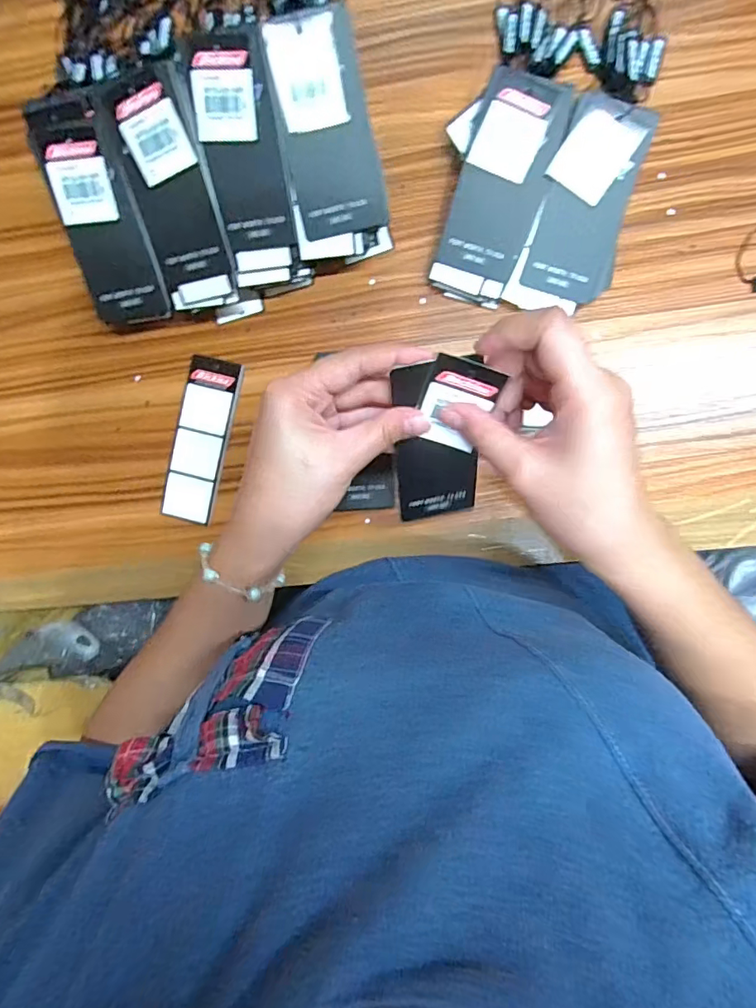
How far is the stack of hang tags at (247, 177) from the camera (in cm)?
31.1
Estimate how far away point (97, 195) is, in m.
0.307
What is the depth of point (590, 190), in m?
0.307
